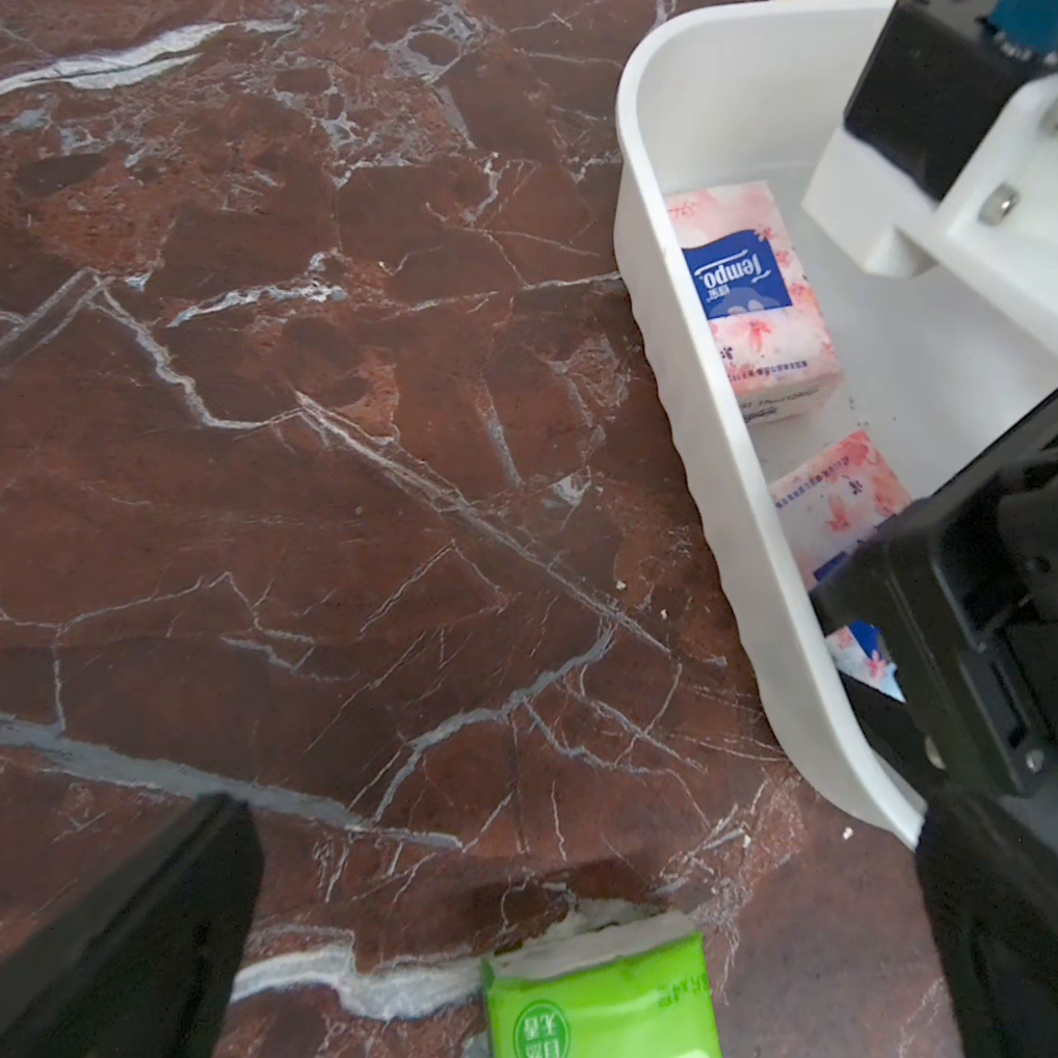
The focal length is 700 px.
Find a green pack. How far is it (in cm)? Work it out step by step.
Pixel: (597, 1001)
Endpoints: (484, 984), (709, 984)
Size in the image = 709 - 484 = 225 px
Real size: about 5.0 cm
Depth = focal length * real size / size in the image = 700 * 5.0 / 225 = 15.6 cm
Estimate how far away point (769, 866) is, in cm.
19.5
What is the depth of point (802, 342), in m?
0.22
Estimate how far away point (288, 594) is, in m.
0.20
